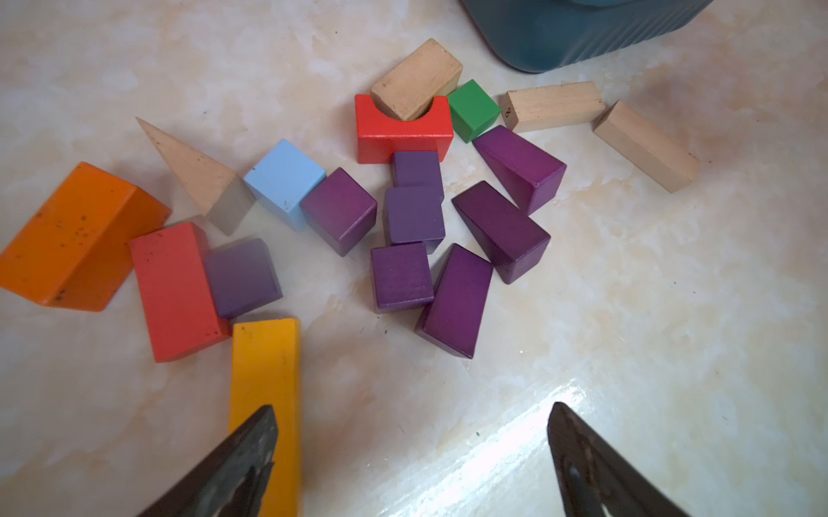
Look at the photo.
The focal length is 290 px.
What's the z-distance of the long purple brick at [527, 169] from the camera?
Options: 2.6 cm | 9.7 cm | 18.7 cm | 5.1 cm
18.7 cm
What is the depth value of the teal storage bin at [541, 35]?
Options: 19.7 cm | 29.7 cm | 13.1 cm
19.7 cm
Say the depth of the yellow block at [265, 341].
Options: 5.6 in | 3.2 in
5.6 in
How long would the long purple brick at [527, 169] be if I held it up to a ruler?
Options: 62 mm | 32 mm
62 mm
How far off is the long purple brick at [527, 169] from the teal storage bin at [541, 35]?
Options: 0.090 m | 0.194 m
0.090 m
